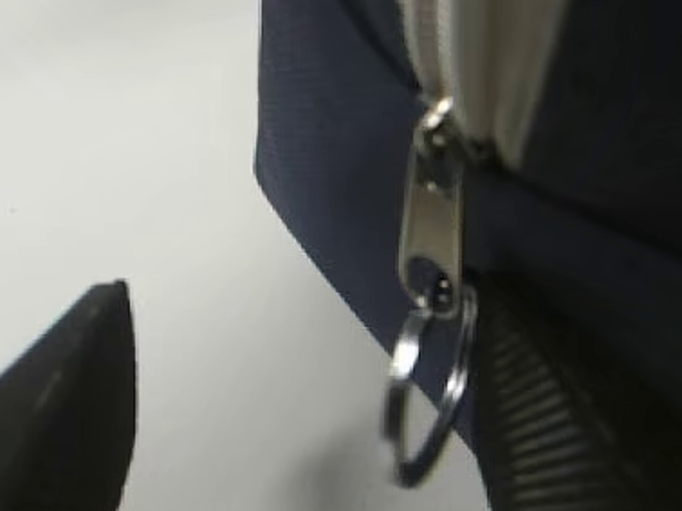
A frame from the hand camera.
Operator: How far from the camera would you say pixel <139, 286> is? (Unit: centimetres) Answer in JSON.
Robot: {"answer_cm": 22.0}
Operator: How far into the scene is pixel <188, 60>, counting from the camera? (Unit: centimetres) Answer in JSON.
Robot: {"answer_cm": 27.4}
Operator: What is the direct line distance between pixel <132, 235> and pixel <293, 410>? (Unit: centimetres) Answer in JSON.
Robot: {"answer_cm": 6.9}
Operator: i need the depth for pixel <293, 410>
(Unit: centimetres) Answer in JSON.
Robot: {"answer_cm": 19.2}
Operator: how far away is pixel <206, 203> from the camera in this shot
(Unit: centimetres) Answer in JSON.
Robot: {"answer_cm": 23.4}
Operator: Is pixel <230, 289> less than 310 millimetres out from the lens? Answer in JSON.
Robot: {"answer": true}
